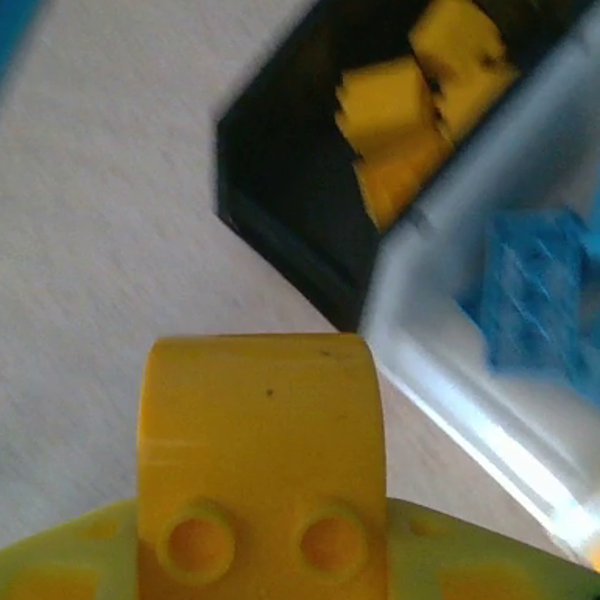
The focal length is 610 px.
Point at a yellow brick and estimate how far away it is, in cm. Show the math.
Location: (262, 508)
Edges: (139, 507), (385, 503)
Span in pixels = √((385 − 139)² + (507 − 503)²) = 246 px
Real span ≈ 3.1 cm
Depth = focal length × real span ÷ span in pixels = 610 × 3.1 ÷ 246 = 7.7 cm
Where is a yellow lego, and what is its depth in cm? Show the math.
Location: (387, 105)
Edges: (337, 119), (429, 93)
Span in pixels = √((429 − 337)² + (119 − 93)²) = 96 px
Real span ≈ 4.7 cm
Depth = focal length × real span ÷ span in pixels = 610 × 4.7 ÷ 96 = 29.9 cm
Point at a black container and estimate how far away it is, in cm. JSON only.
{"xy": [287, 186], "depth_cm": 35.8}
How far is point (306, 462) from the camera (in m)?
0.077
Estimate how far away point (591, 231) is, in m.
0.224
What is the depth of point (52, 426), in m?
0.408
